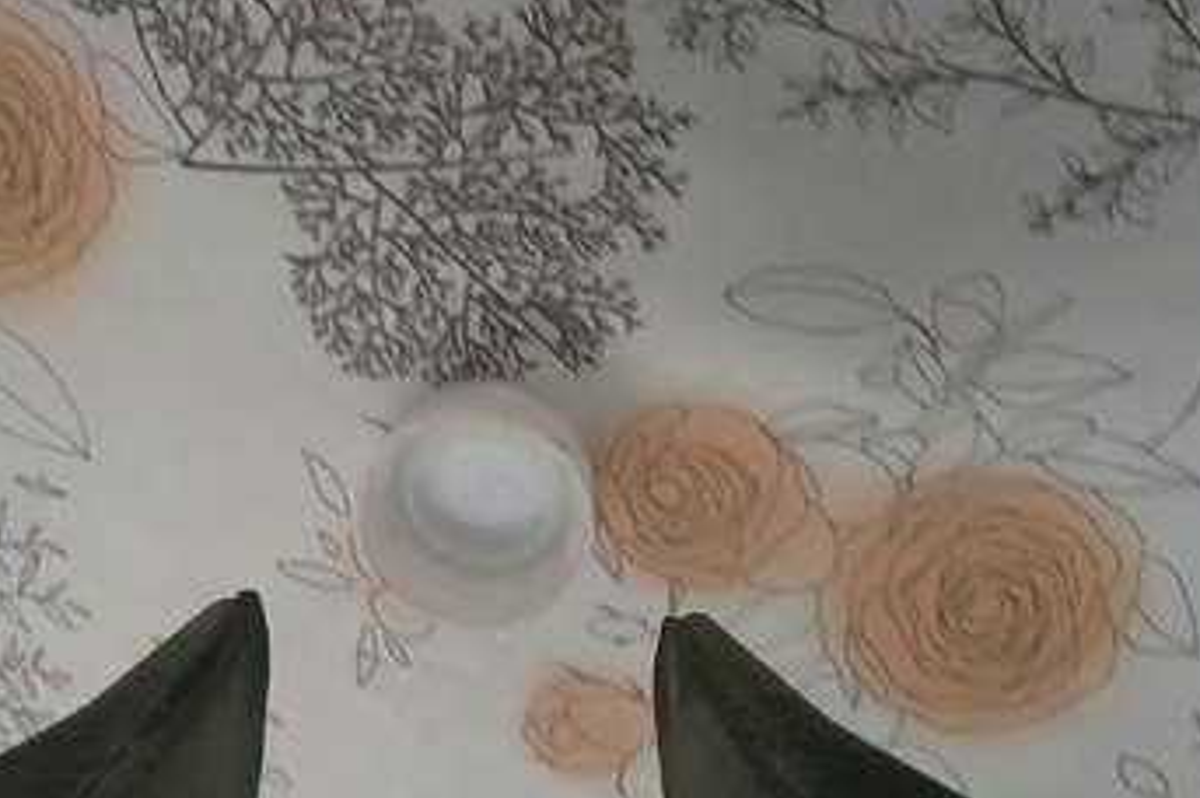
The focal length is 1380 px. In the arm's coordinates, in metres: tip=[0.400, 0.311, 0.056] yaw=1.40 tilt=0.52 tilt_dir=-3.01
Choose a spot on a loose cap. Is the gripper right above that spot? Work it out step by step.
Loose cap: at (474, 502)
Spot straight below the gripper: (504, 519)
Gap right in the image ~ -0.004 m
Gap up in the image ~ 0.002 m
Image right, in the arm's axes = (cos(yaw), sin(yaw)) = (cos(1.40), sin(1.40)) = (0.170, 0.985)
Image up, in the arm's axes = (-sin(yaw), cos(yaw)) = (-0.985, 0.170)
Move = gap right * image right + gap up * image up = -0.004 * (0.170, 0.985) + 0.002 * (-0.985, 0.170) = (-0.003, -0.004) m
Target = tip + move = (0.400, 0.311) + (-0.003, -0.004) = (0.397, 0.307) m
Distance to move = sqrt((-0.003)**2 + (-0.004)**2) = 0.005 m
Lined up (within 0.02 m)? 0.005 < 0.02, so yes
